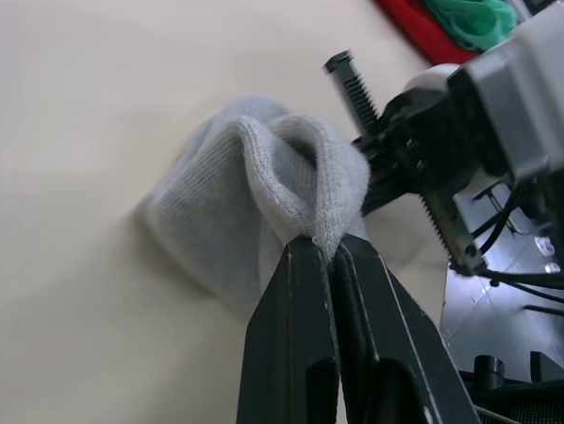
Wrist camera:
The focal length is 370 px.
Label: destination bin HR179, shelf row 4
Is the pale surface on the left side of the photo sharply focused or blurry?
blurry
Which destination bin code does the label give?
HR179
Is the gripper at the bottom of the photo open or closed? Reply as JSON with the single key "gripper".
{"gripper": "closed"}
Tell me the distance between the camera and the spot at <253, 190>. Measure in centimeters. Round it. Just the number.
10
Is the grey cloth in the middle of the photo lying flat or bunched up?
bunched up
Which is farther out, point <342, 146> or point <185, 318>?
point <185, 318>
